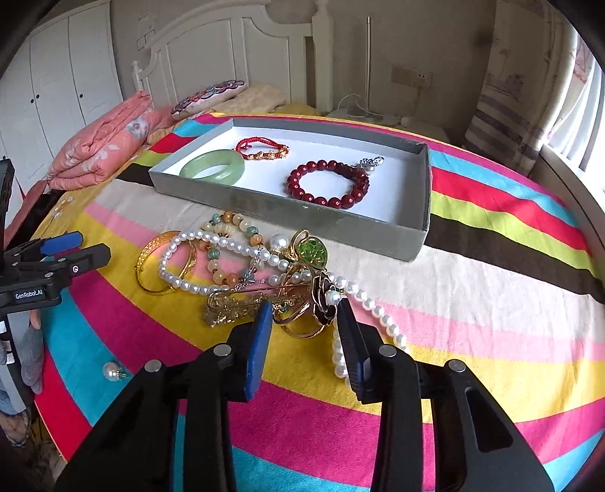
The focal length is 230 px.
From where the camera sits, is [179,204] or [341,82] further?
[341,82]

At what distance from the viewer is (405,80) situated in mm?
725

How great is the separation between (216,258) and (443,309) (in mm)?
165

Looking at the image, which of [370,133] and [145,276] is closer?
[145,276]

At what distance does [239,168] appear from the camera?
0.229m

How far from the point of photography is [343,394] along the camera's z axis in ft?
0.342

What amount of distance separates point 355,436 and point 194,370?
0.086 meters

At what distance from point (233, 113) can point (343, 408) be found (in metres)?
0.936

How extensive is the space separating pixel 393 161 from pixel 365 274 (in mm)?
173

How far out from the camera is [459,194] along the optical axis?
0.216m

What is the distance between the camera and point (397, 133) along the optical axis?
0.331 m

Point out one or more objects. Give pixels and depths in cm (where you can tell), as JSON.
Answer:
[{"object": "striped bed", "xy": [472, 340], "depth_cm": 11.4}, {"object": "gold ring", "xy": [302, 330]}, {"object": "loose pearl", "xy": [111, 371]}, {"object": "striped blanket", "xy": [491, 287], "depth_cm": 13.8}, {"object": "grey tray", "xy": [423, 230], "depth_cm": 14.2}]

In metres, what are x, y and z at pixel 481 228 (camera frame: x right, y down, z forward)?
(0.172, -0.021, 0.179)

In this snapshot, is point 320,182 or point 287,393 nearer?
point 287,393

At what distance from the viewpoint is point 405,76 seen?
28.03 inches

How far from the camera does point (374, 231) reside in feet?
0.494

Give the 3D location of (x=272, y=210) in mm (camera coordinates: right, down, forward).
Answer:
(-25, -31, 178)

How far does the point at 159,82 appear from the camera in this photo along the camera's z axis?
3.540ft
